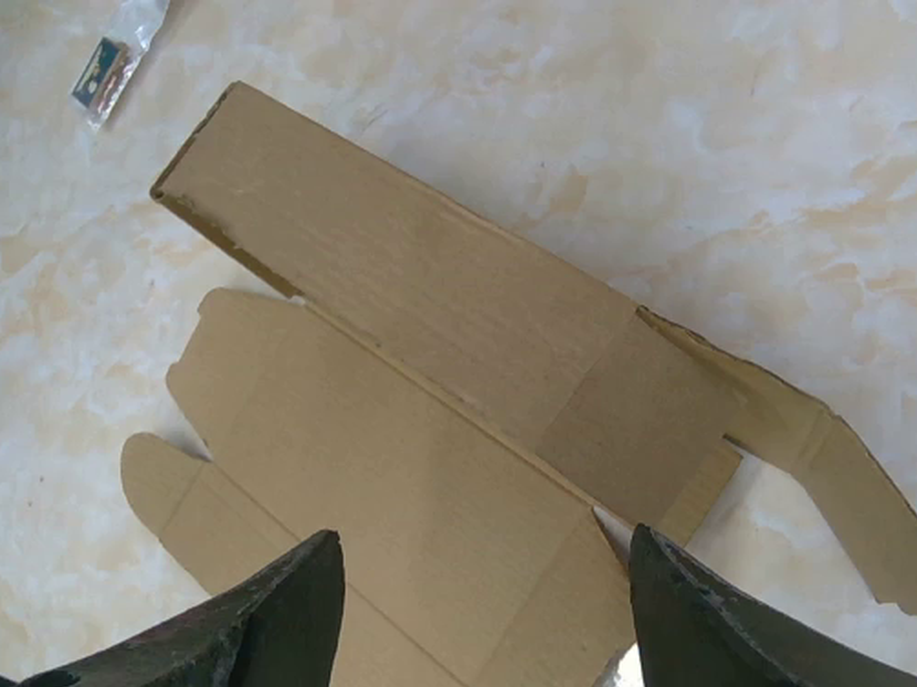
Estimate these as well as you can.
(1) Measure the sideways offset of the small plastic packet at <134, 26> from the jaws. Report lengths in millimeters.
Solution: 208 millimeters left
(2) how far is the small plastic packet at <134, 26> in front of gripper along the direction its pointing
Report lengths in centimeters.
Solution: Roughly 36.4 centimeters
